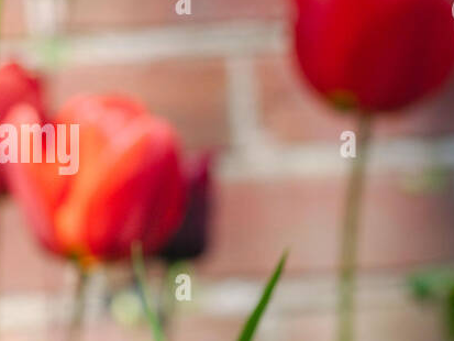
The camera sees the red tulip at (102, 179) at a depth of 527 millimetres.
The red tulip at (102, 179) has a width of 55 millimetres.
